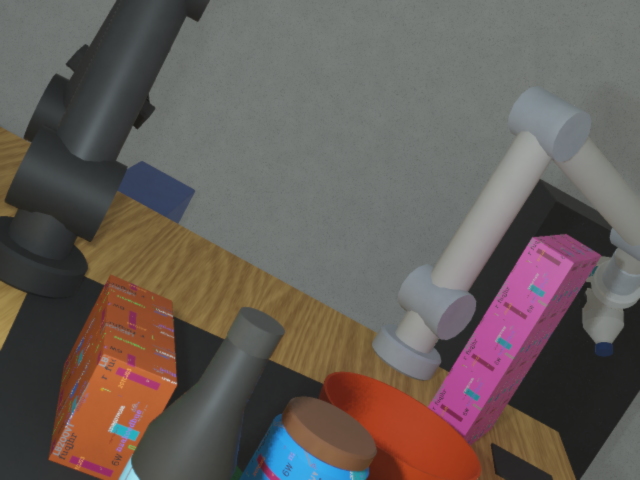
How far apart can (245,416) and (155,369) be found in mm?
268

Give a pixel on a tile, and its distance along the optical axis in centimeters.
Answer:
(515, 466), 130.3 centimeters

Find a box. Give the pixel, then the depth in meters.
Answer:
[114,380], 0.779 meters

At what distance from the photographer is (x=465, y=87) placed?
4.114m

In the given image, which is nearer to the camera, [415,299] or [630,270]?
[415,299]

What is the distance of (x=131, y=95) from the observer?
41.56 inches

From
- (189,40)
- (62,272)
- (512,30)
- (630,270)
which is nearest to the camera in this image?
(62,272)

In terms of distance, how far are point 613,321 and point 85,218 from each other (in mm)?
1049

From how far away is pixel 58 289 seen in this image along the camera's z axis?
1.056 metres

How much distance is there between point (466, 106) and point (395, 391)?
312.6 centimetres

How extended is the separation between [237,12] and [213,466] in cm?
389.0

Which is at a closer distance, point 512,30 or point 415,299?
point 415,299

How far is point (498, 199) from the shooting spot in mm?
1381

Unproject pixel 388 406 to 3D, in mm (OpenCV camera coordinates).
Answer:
(75, 181, 1117)

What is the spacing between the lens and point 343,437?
77.1cm

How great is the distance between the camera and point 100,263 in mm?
1222

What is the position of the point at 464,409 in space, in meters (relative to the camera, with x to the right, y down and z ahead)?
(0.168, 0.197, 1.195)

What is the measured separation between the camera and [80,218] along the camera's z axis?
3.402ft

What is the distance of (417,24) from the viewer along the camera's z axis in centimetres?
413.6
